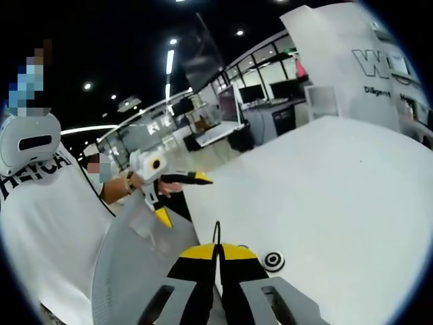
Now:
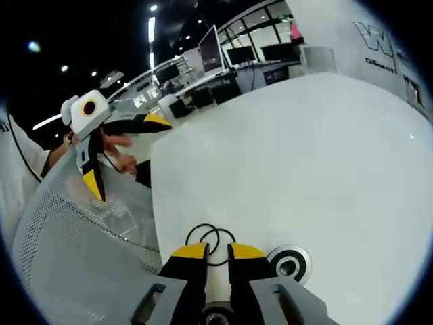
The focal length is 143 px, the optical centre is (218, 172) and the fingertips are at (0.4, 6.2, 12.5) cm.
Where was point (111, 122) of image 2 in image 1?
[170, 175]
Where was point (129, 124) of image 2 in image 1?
[183, 178]
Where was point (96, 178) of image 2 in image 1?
[167, 214]
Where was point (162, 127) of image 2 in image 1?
[205, 182]
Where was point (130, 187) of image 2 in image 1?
[181, 221]
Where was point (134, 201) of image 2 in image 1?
[184, 231]
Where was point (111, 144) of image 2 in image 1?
[164, 188]
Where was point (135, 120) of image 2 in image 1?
[188, 176]
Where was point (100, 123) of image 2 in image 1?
[161, 174]
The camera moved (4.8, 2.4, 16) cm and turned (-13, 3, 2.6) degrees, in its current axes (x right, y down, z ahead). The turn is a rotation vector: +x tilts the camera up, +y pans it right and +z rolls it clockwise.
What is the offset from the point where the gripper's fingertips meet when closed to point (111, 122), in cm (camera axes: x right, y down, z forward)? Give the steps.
In image 1: (170, 175)
Lens distortion: too large to triangulate
Depth by eye ≈ 18.0 cm
Right of the camera ≈ -17.8 cm
Down from the camera ≈ -8.3 cm
From the fingertips = (right, down, depth) - fingertips = (-17.8, -8.3, 18.0) - (0.4, 6.2, 12.5) = (-18.2, -14.5, 5.5) cm
Would the fingertips close on that exact spot? no
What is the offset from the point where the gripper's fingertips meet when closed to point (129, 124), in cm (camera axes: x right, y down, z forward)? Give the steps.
In image 1: (183, 178)
Lens distortion: too large to triangulate
Depth by eye ≈ 19.5 cm
Right of the camera ≈ -14.8 cm
Down from the camera ≈ -8.0 cm
From the fingertips = (right, down, depth) - fingertips = (-14.8, -8.0, 19.5) - (0.4, 6.2, 12.5) = (-15.2, -14.2, 7.0) cm
Would the fingertips close on that exact spot? no
